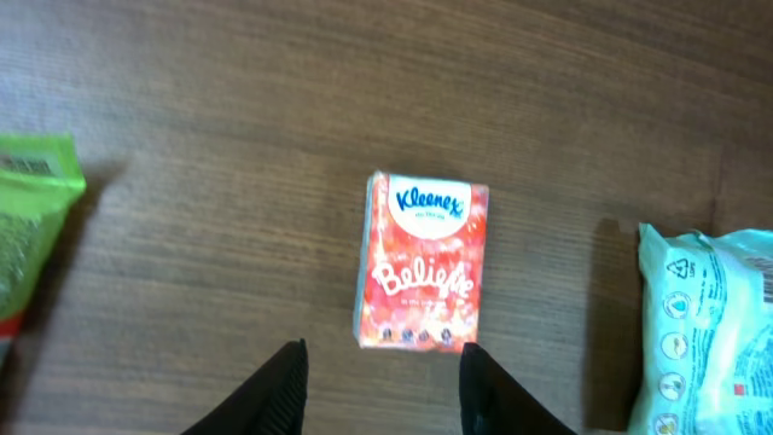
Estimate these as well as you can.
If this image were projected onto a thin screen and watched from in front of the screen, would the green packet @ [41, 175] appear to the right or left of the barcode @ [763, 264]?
left
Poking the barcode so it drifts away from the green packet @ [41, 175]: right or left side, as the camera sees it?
left
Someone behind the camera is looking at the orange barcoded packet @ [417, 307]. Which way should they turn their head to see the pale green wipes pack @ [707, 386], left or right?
right
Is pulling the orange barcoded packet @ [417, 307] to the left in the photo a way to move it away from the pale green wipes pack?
yes
